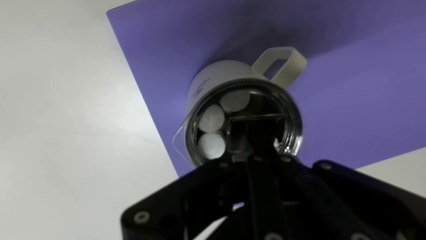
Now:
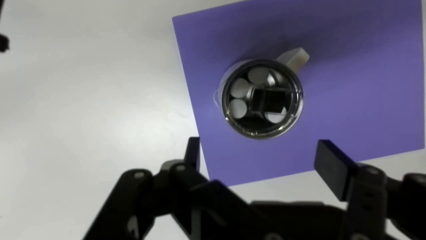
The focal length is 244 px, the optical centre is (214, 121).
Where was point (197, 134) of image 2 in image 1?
[168, 158]
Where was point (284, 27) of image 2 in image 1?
[265, 10]
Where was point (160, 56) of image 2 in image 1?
[100, 68]
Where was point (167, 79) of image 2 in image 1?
[116, 98]
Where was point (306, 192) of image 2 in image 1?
hidden
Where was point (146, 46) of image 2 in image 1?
[78, 57]
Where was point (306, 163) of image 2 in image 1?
hidden
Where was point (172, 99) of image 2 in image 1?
[128, 121]
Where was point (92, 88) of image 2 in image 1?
[15, 121]
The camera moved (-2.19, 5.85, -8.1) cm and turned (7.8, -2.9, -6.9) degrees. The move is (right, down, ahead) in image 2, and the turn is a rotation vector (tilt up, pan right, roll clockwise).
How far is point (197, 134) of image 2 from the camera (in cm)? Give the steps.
Same point in image 1: (168, 158)
Lens distortion: small
Corrected for the turn = (168, 158) rotated by (-7.8, 2.9, 6.9) degrees = (173, 187)
Parallax in y = 187 - 134 = 53 px
Pixels from centre = 187 - 121 = 66 px
Depth = (focal length · move down - pixels from centre · move ahead) / parallax = (244 · 5.85 - 66 · (-8.1)) / 53 = (1427.4 - (-534.6)) / 53 = 1962 / 53 = 37.0 cm
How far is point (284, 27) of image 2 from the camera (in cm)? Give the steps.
Same point in image 1: (265, 10)
Lens distortion: small
Corrected for the turn = (265, 10) rotated by (-7.8, 2.9, 6.9) degrees = (286, 54)
Parallax in y = 54 - 27 = 27 px
Pixels from centre = 54 - 121 = -67 px
Depth = (focal length · move down - pixels from centre · move ahead) / parallax = (244 · 5.85 - (-67) · (-8.1)) / 27 = (1427.4 - 542.7) / 27 = 884.7 / 27 = 32.8 cm
